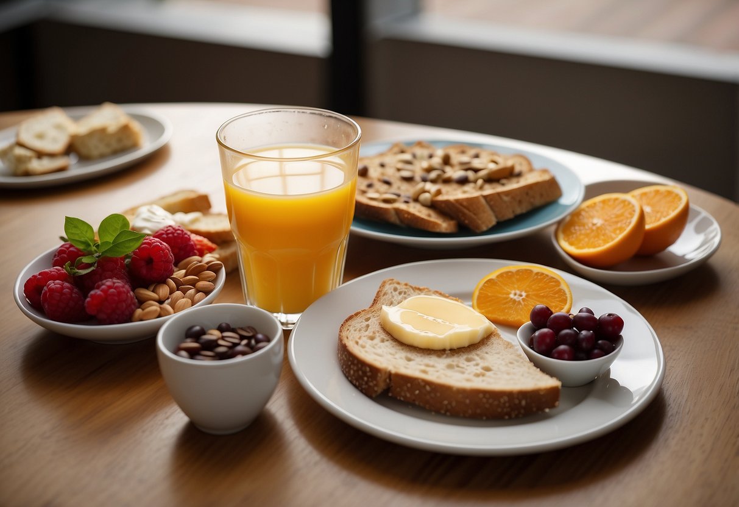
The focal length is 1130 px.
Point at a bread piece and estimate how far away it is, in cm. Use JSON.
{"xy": [441, 372], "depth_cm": 63.4}
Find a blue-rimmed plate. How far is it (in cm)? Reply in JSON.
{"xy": [496, 231], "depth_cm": 81.9}
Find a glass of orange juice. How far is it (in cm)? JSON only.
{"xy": [289, 202], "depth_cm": 69.1}
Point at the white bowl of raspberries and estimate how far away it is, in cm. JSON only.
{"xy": [117, 281], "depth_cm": 66.3}
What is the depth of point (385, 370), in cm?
62.6
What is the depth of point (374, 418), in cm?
60.8
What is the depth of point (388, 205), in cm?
83.0
